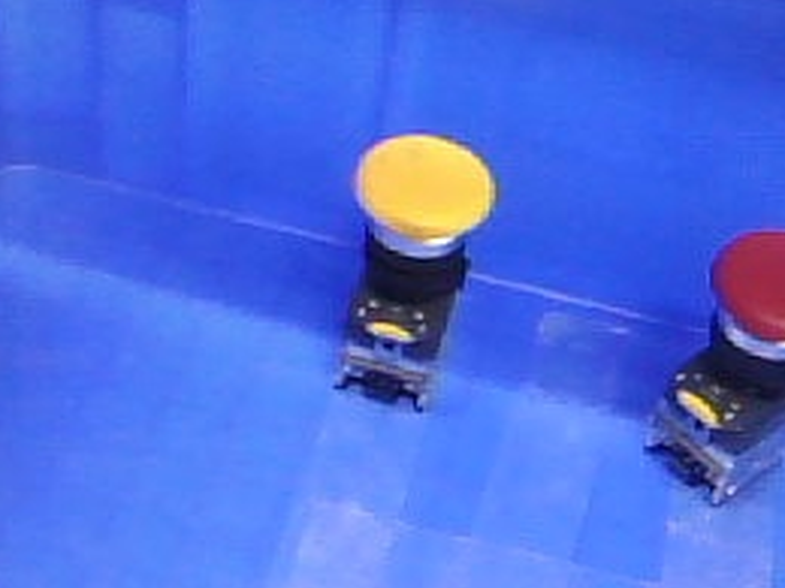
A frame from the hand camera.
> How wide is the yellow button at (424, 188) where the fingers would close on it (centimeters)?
3.8
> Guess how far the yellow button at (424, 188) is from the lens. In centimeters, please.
40.6
